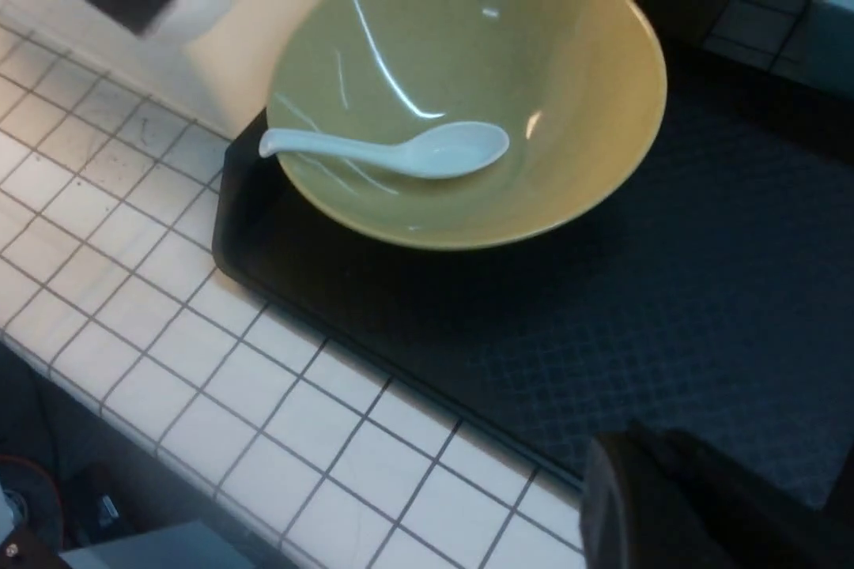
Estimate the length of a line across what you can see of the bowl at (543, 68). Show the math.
Real span ≈ 20.2 cm
Edges: (269, 125), (659, 125)
Apparent span = 659 - 269 = 390 px
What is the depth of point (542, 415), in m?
0.386
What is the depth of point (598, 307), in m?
0.409
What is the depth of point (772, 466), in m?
0.358
